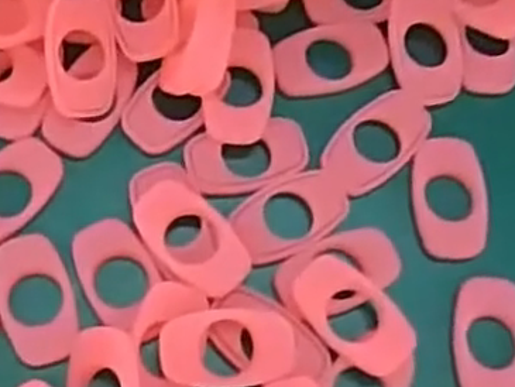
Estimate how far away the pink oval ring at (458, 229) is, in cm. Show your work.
Opposite edges: (450, 137), (450, 260)
Actual size ≈ 3.2 cm
Apparent size = 260 − 137 = 123 px
Focal length ≈ 940 px
Distance from the camera = focal length × actual size ÷ apparent size = 940 × 3.2 ÷ 123 = 24.5 cm
